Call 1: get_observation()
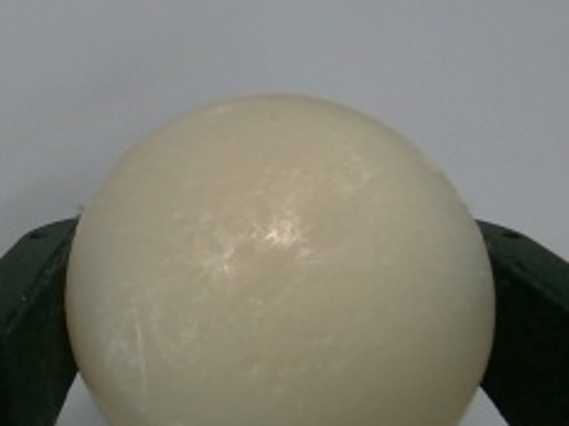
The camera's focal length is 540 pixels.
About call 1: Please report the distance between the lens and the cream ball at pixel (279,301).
6.8 cm.

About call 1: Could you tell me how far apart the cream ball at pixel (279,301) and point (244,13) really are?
My estimate is 16.9 cm.

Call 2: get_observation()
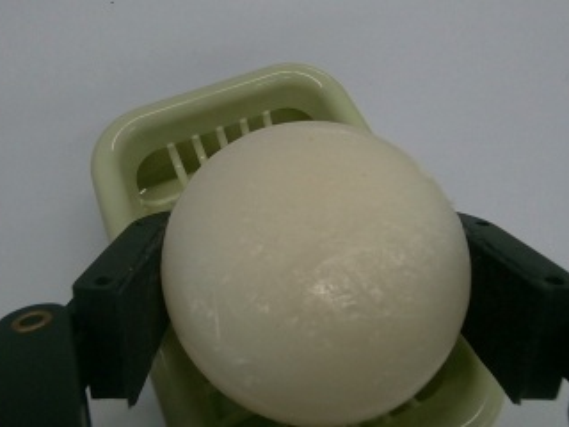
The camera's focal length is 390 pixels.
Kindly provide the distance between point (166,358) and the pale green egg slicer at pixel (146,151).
I'd say 6.8 cm.

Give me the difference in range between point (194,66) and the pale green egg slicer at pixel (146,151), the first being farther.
Roughly 4.2 cm.

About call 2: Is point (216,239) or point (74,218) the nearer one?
That would be point (216,239).

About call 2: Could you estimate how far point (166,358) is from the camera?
Roughly 8.5 cm from the viewpoint.

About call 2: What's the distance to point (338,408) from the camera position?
Close to 6.6 cm.

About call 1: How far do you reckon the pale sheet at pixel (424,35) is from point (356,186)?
About 16.3 cm.

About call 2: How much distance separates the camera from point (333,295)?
That's 6.7 cm.

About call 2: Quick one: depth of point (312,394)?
Close to 6.5 cm.

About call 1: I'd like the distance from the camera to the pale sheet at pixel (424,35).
Somewhere near 21.8 cm.

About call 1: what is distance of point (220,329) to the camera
6.7 cm.

